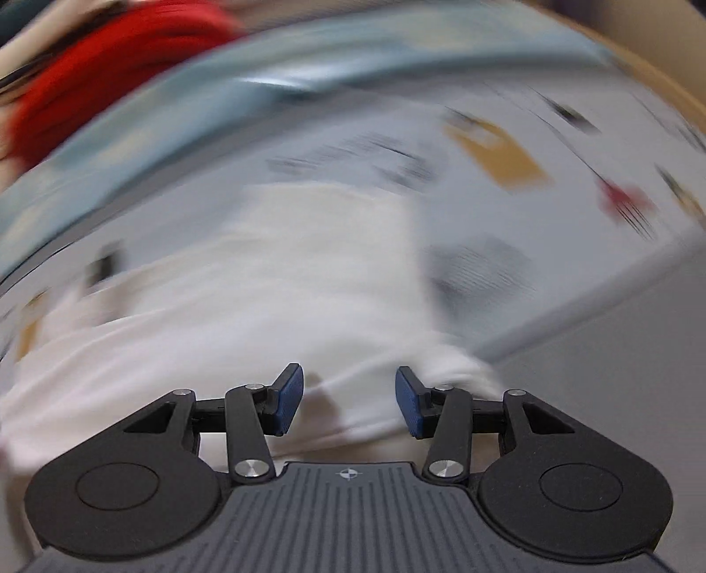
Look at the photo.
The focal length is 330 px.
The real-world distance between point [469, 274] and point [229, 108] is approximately 0.406 metres.
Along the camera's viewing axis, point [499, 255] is 0.228 metres out.
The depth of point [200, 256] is 0.277 metres.
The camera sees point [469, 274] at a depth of 0.224 metres.
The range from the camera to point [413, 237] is 0.249 metres.
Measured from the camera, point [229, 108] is 0.402 metres away.
